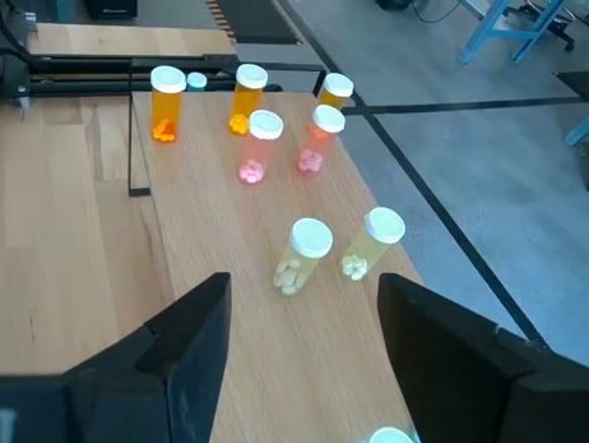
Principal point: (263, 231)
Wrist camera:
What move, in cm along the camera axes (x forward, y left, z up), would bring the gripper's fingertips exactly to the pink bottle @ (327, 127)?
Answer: (23.2, -4.5, 10.1)
